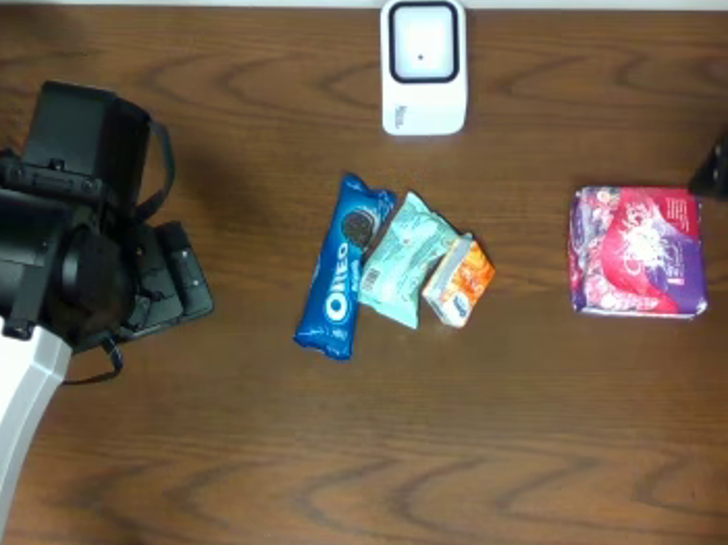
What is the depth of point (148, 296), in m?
0.582
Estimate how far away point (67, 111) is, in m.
0.481
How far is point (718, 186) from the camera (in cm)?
78.8
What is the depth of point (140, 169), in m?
0.518
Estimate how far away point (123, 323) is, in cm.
56.7
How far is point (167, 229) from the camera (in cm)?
60.2
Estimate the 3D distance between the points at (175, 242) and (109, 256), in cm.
13.7
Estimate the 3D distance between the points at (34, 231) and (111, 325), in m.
0.141
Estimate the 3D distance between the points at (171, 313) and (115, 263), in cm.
12.6
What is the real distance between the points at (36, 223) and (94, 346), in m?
0.189
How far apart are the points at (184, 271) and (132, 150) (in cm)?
11.0
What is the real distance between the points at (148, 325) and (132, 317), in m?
0.033
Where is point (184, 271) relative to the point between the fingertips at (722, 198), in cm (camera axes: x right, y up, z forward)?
-44.3, -8.7, -26.9
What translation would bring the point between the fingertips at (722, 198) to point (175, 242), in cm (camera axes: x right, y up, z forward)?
-44.9, -6.9, -26.8
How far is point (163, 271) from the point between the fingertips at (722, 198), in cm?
53.7
